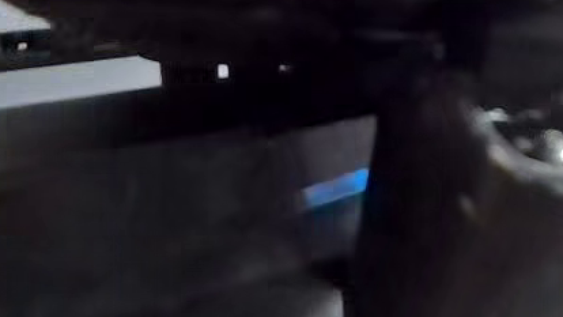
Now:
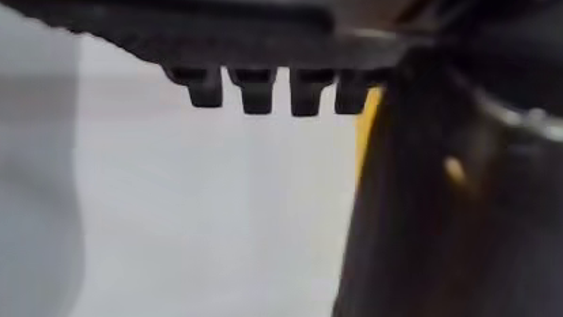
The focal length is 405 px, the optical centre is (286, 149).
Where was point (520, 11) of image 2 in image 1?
on the gripper
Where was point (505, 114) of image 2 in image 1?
moved
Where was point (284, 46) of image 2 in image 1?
on the gripper
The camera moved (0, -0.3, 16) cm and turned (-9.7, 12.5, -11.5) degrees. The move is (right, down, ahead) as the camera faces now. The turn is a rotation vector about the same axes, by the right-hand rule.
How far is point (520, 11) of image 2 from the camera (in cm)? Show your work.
In image 1: it moves with the camera, so can't triangulate
Depth ≈ 4.8 cm
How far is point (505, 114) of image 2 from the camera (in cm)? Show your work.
In image 1: it moved, so can't triangulate
Depth ≈ 4.2 cm
